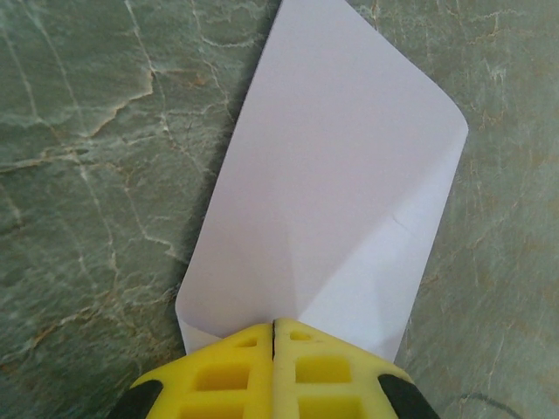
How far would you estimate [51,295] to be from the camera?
61 millimetres

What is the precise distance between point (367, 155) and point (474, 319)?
143 millimetres

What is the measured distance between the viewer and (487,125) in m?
0.194

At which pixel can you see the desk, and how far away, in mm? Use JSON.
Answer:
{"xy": [87, 175], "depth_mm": 63}

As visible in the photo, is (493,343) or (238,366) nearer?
(238,366)

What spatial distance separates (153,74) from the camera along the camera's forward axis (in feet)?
0.230

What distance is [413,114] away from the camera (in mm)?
138

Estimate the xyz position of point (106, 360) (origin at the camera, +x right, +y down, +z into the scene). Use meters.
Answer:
(-0.033, 0.030, 0.067)

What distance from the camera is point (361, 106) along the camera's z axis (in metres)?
0.115

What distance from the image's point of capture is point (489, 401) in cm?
22.6

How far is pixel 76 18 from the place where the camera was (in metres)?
0.061

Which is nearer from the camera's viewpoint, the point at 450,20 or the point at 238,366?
the point at 238,366

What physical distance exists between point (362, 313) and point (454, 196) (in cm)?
8.7

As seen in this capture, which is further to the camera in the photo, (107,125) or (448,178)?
(448,178)

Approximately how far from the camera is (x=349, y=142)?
0.112m

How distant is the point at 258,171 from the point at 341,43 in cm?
5.2

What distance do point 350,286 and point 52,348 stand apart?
86 millimetres

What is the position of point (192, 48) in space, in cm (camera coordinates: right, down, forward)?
(-1.8, -3.6, 7.5)
